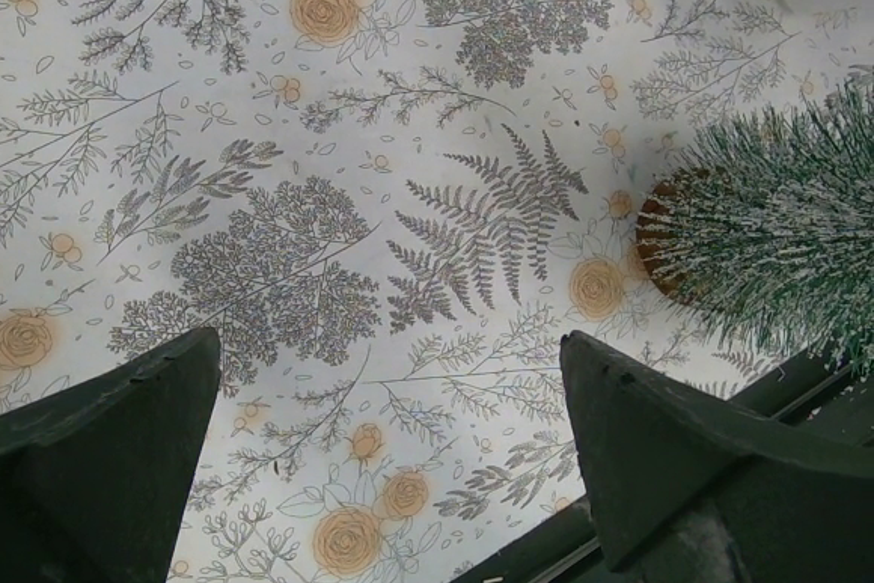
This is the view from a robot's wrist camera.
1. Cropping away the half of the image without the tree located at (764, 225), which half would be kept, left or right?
right
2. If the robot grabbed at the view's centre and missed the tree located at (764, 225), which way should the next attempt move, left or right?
right
